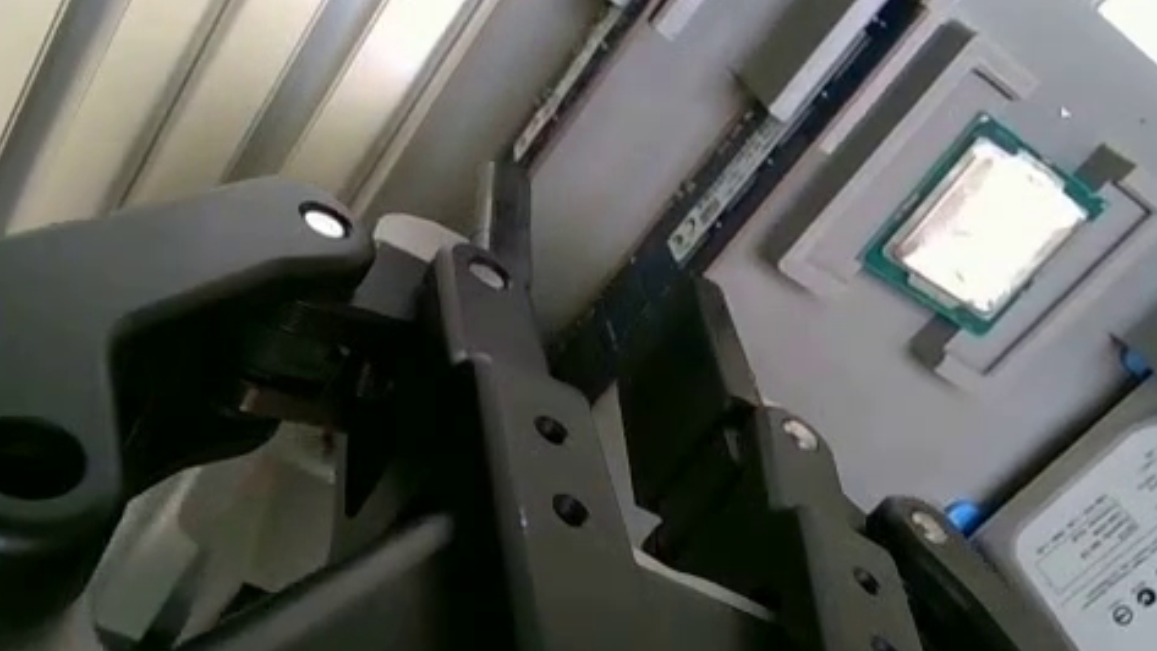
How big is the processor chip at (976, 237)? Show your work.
Physical size: about 3.6 cm
Endpoints: (923, 300), (1042, 160)
Size in pixels = sqrt((1042 - 923)^2 + (300 - 160)^2) = 184 px
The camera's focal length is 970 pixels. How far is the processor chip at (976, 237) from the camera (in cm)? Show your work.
Depth = focal length * physical size / size in pixels = 970 * 3.6 / 184 = 19.0 cm
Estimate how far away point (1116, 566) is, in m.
0.209
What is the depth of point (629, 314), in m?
0.193
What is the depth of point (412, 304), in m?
0.119
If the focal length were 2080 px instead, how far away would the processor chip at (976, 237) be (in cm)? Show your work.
Depth = focal length * physical size / size in pixels = 2080 * 3.6 / 184 = 40.7 cm
